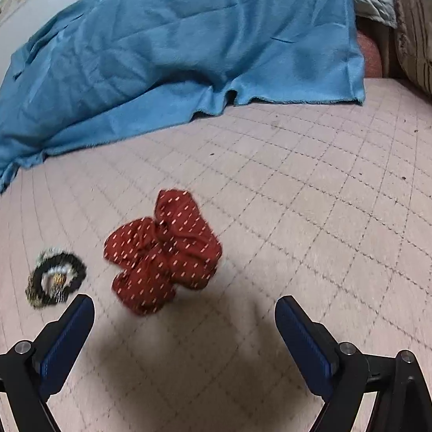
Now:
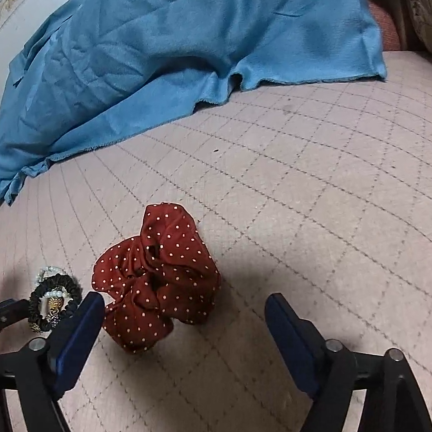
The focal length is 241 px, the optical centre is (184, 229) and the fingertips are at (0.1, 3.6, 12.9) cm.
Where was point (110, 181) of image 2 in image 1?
[112, 174]
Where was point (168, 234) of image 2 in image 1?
[178, 213]
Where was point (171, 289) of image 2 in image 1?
[179, 257]
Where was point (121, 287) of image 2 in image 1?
[133, 258]
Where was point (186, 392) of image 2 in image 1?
[191, 348]
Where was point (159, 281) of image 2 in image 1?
[169, 252]
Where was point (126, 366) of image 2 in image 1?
[132, 330]
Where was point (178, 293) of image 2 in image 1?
[186, 260]
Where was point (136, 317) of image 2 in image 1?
[150, 279]
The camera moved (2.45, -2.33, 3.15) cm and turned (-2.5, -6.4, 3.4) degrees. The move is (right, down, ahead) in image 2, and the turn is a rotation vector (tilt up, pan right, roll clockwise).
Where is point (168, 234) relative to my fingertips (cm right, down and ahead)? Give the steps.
Same point in image 1: (178, 213)
Lens distortion: small
Corrected for the turn = (178, 213) rotated by (2.5, 6.4, -3.4) degrees = (204, 202)
Shift in x = 204 - 168 = 36 px
Pixels from centre = 204 - 184 = 20 px
Depth = (focal length · move right - pixels from centre · move ahead) / shift = (241 · 2.45 - 20 · 3.15) / 36 = (590.45 - 63) / 36 = 527.45 / 36 = 14.7 cm
Right of the camera = (x - centre x) · depth / focal length = (168 - 184) · 14.7 / 241 = -1.0 cm
Down from the camera = (y - centre y) · depth / focal length = (234 - 229) · 14.7 / 241 = 0.3 cm
Offset = (right, down, depth) - fingertips = (-1.0, 0.3, 14.7) - (0.1, 3.6, 12.9) = (-1.1, -3.3, 1.8) cm
Between the fingers? no
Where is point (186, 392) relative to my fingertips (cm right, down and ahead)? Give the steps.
Same point in image 1: (191, 348)
Lens distortion: too large to triangulate
Depth by eye ≈ 11.8 cm
Right of the camera ≈ 0.1 cm
Down from the camera ≈ 9.6 cm
Offset = (right, down, depth) - fingertips = (0.1, 9.6, 11.8) - (0.1, 3.6, 12.9) = (0.0, 6.0, -1.1) cm
Between the fingers? no
